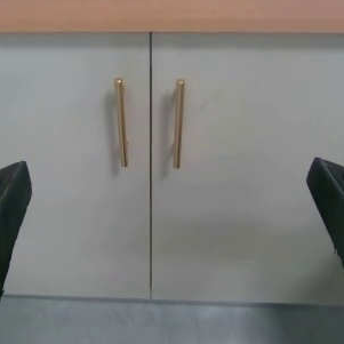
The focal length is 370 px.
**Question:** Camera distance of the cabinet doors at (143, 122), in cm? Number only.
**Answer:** 51.8

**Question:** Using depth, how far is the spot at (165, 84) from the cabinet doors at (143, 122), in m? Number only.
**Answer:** 0.065

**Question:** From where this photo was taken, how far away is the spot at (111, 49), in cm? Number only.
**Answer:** 44.4

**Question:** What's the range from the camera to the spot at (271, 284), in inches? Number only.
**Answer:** 32.3

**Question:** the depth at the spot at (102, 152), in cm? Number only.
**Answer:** 55.3

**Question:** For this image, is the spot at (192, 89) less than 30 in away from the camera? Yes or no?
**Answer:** Yes

